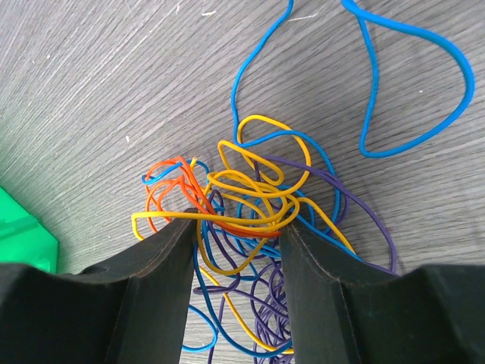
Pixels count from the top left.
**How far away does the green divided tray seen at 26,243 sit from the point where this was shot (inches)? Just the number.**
10.4

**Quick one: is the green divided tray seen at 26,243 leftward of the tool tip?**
Yes.

